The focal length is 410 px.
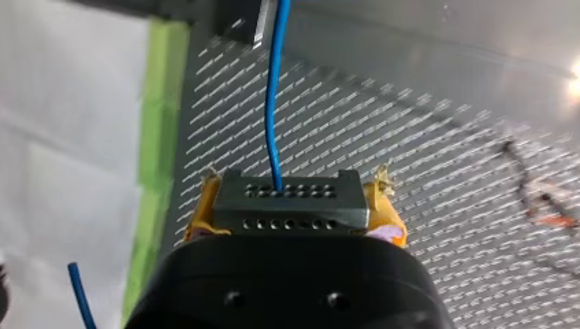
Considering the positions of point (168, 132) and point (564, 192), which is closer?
point (564, 192)

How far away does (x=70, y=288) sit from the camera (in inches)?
26.75

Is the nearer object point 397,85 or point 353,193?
point 353,193

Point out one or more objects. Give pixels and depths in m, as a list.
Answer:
- connector (287, 200): 0.114 m

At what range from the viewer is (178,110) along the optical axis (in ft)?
1.66

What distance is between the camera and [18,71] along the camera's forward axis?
55.3 cm

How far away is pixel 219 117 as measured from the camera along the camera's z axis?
493 millimetres

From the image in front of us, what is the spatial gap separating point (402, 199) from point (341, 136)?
101mm

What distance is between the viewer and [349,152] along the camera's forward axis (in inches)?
18.34

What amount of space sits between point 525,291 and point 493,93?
0.758ft

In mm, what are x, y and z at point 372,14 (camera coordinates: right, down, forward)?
(84, -154, 409)

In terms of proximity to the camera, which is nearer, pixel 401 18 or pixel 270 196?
pixel 270 196

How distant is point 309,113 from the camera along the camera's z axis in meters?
0.46

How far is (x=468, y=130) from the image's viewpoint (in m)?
0.42

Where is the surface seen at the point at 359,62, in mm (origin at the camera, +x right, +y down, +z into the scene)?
(73, -111, 429)

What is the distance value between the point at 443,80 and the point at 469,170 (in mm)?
101

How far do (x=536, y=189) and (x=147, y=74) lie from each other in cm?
45.6

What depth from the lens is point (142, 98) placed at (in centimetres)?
51.3
